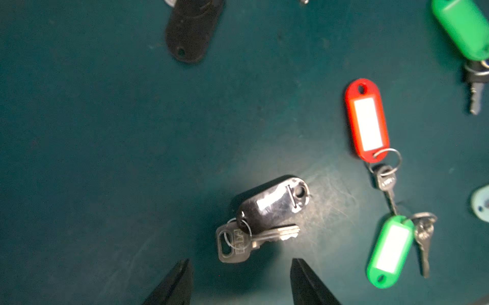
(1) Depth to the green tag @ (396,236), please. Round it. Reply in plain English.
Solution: About 0.11 meters from the camera.
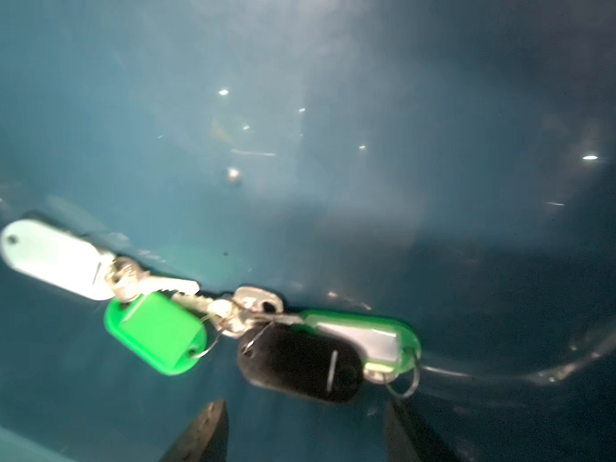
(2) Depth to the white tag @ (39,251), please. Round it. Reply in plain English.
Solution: About 0.14 meters from the camera.
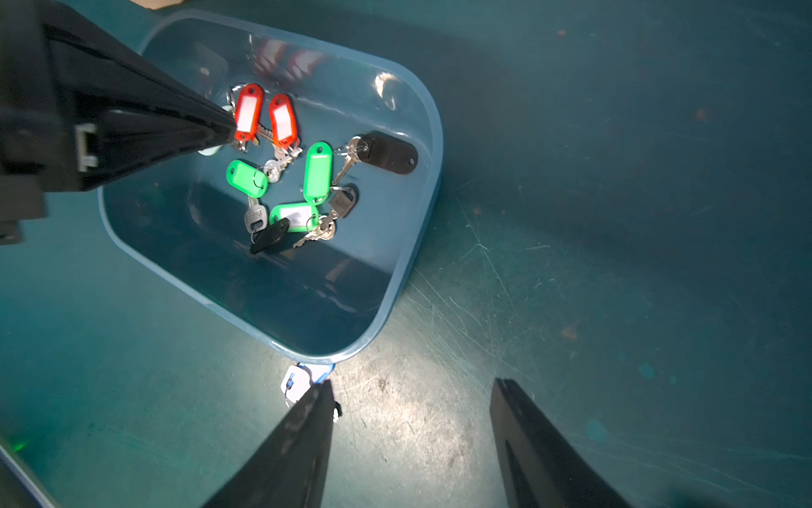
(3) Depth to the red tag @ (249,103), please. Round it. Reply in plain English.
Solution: About 0.25 meters from the camera.
